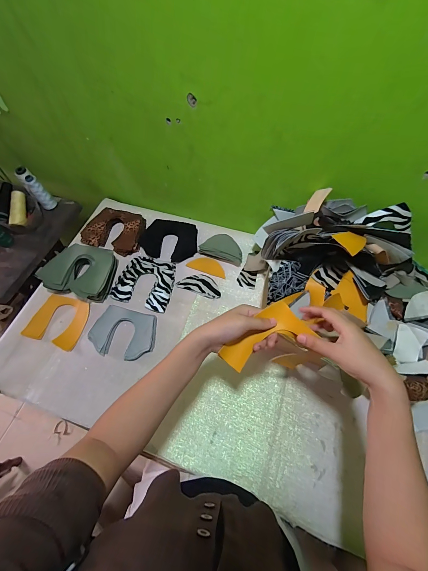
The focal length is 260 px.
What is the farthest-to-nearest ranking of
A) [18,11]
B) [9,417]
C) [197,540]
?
[9,417] > [18,11] > [197,540]

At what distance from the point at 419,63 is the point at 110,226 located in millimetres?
743

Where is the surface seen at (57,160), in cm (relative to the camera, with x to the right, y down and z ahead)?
(-47.7, -38.0, 79.1)

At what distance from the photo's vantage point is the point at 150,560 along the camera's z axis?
0.677ft

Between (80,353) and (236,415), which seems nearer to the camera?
(236,415)

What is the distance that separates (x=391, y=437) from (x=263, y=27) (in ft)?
1.867

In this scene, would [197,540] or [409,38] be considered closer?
[197,540]

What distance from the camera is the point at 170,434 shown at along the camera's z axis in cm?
53.1

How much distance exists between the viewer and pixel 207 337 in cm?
37.0

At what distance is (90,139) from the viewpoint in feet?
2.212

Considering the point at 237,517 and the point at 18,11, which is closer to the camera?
the point at 237,517

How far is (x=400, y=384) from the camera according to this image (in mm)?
300

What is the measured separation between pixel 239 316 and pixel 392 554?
29.4cm

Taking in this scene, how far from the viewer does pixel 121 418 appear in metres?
0.340

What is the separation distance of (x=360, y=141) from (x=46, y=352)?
31.60 inches

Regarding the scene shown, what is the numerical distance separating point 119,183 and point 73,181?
0.177 m

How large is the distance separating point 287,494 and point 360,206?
1.908 ft

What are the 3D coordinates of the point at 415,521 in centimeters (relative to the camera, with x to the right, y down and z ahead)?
(21.1, 24.6, 27.1)

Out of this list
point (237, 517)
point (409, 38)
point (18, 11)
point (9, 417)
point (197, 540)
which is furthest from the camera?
point (9, 417)

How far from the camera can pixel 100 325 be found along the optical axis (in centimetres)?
64.3

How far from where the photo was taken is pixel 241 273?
697 mm

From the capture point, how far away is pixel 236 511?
32.4 centimetres

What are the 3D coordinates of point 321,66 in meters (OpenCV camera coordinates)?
(0.164, -0.334, 0.395)
